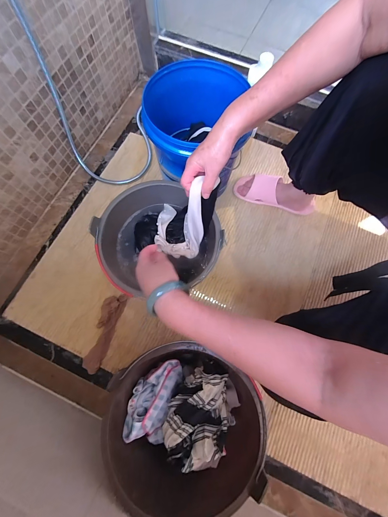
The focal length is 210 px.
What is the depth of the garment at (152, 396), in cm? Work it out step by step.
Edges: (175, 359), (150, 442)
True size ≈ 16.9 cm
Size in the image = √((175 - 150)² + (442 - 359)²) = 87 px
Distance = focal length · true size / size in the image = 210 · 16.9 / 87 = 40.8 cm
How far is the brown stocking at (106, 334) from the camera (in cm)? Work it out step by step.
Edges: (120, 295), (89, 374)
True size ≈ 21.3 cm
Size in the image = √((120 - 89)² + (374 - 295)²) = 85 px
Distance = focal length · true size / size in the image = 210 · 21.3 / 85 = 52.6 cm
